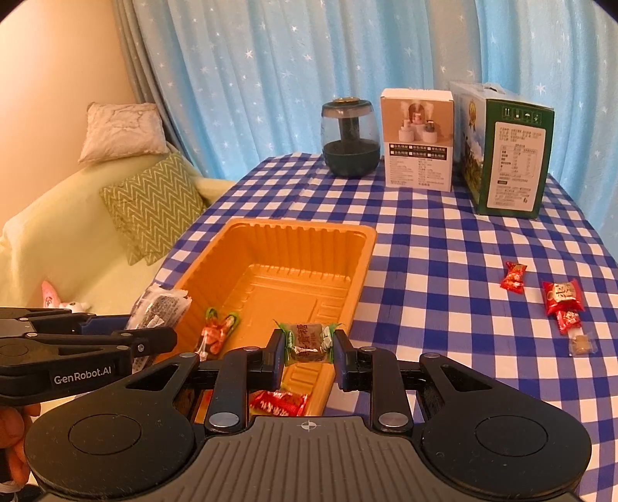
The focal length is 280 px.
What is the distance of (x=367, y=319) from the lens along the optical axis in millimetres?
322

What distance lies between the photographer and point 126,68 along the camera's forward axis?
3.513 feet

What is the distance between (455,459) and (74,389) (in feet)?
0.475

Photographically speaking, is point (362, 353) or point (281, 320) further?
point (281, 320)

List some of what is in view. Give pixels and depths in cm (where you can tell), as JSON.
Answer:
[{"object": "checked tabletop", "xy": [444, 278], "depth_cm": 34.4}, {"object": "orange-and-green candy", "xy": [217, 332], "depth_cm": 31.4}, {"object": "small clear-wrapped sweet", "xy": [581, 345]}, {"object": "green-wrapped candy", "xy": [308, 342], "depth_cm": 13.5}, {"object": "red-wrapped candy", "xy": [279, 402], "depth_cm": 23.4}, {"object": "orange tray", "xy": [305, 247], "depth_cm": 38.1}]

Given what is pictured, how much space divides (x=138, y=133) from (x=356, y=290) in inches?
50.86

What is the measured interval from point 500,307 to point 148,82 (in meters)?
1.594

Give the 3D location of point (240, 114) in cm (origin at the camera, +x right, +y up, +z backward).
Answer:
(-27.8, 62.1, -103.3)

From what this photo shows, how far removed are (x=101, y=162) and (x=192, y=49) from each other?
0.636 metres

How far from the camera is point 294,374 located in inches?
11.17

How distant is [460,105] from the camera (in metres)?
0.440

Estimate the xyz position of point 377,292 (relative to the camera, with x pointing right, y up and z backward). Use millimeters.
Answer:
(85, -31, -350)

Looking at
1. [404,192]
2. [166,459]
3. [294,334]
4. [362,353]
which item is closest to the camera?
[166,459]

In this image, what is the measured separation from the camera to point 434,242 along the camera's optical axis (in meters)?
0.394

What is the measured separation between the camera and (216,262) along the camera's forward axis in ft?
1.217

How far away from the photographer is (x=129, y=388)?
0.203ft

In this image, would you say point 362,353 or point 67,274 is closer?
point 362,353

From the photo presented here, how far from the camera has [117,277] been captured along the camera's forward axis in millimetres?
1046
